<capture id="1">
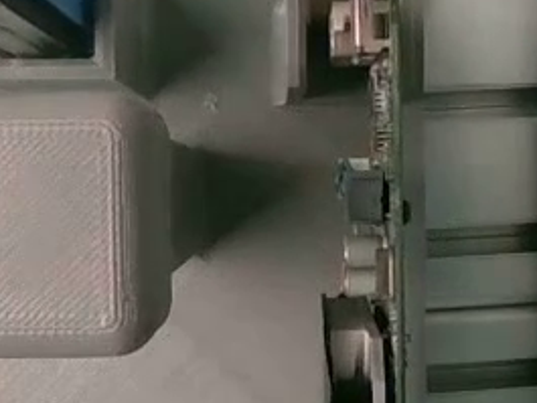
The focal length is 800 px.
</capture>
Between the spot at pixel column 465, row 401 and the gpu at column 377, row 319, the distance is 9.3 centimeters.
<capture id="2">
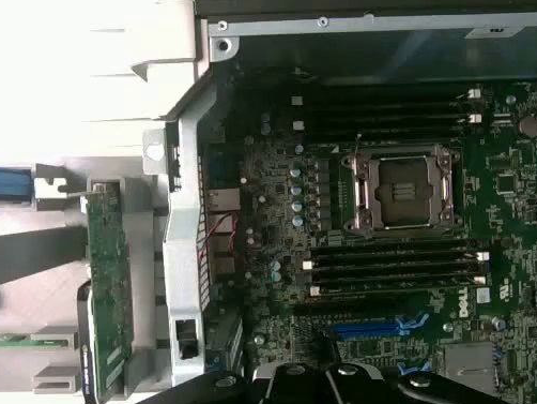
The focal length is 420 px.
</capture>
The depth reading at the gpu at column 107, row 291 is 31.9 centimeters.
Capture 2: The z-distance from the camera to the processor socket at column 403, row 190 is 35.3 centimeters.
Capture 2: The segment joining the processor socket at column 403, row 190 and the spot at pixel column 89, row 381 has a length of 28.3 centimeters.
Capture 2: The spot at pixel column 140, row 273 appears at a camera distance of 38.0 centimeters.
